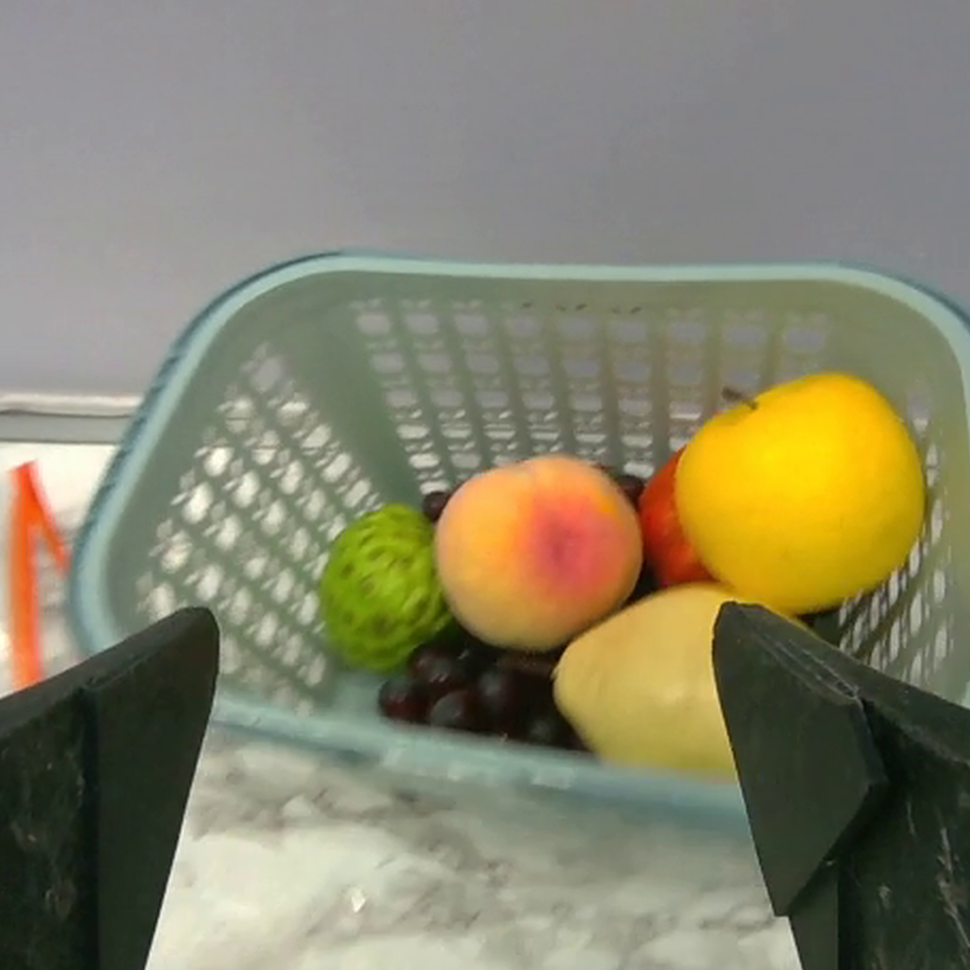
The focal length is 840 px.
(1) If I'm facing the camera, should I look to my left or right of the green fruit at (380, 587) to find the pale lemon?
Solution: Left.
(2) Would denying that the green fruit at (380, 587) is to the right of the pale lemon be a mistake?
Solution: No.
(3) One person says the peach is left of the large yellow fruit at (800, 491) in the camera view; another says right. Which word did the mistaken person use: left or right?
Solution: Right.
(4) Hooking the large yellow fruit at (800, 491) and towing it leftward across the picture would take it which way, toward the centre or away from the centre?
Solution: Toward the centre.
